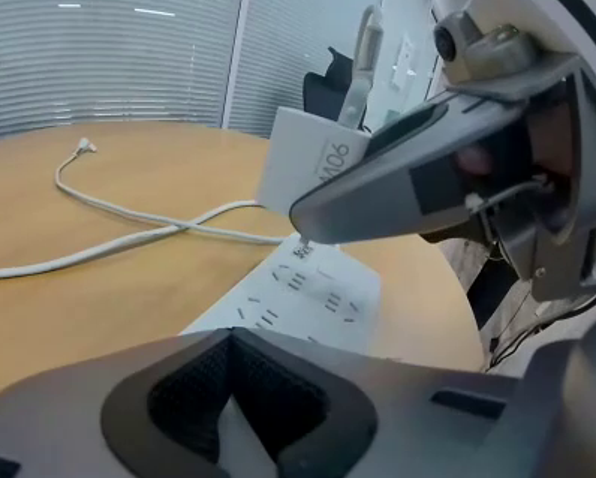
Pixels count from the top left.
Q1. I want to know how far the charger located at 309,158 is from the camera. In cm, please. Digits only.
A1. 10.9

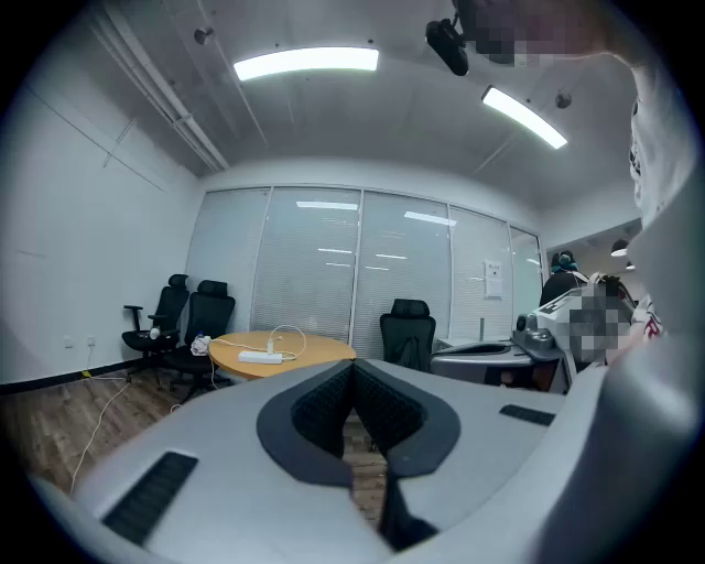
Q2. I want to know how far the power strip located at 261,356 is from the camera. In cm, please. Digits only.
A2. 73.4

